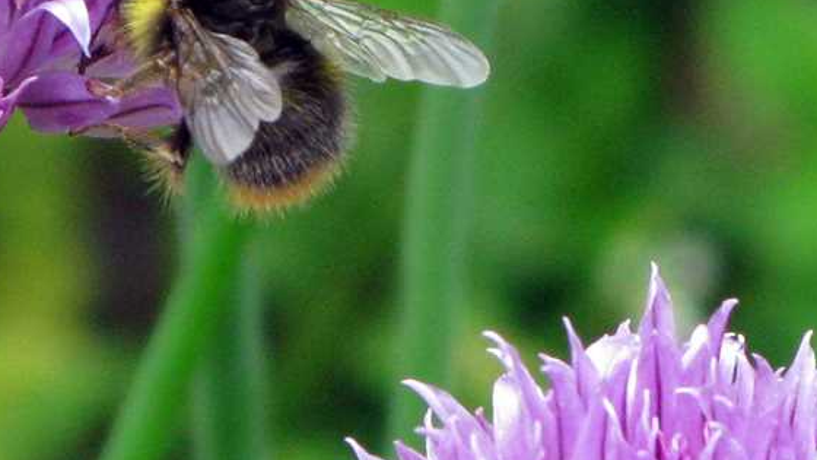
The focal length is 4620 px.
### What's the camera depth reading for the bumblebee near [270, 62]? Tell me briefly.
Somewhere near 8.2 inches.

